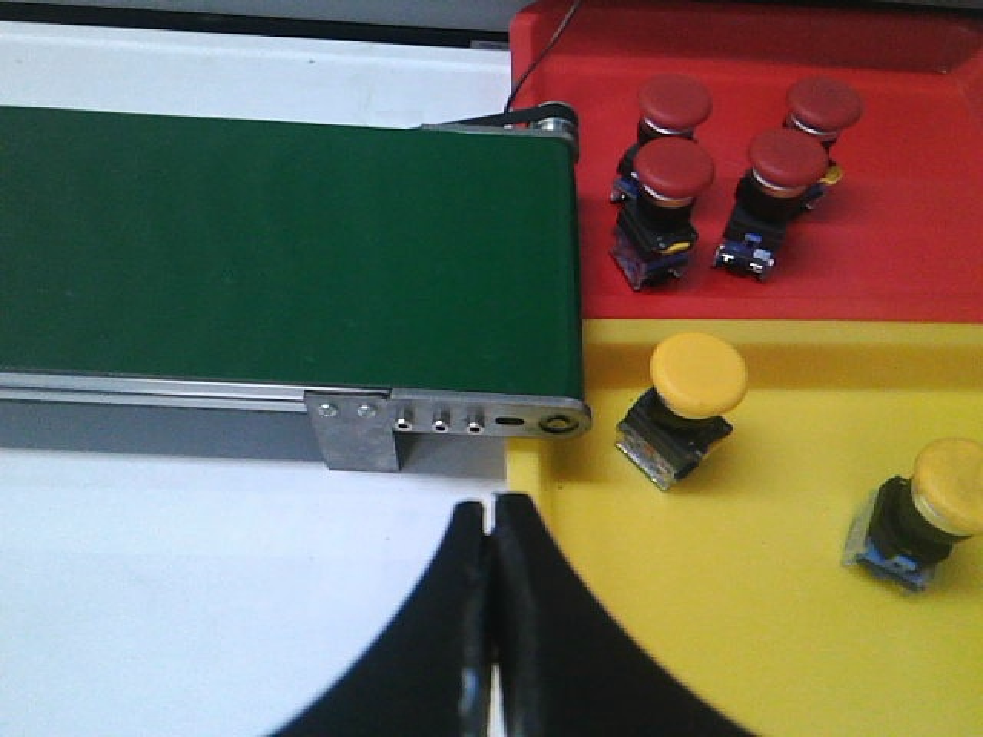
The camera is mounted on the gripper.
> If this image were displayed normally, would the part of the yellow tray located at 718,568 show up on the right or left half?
Right.
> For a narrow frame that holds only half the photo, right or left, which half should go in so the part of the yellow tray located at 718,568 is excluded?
Left.
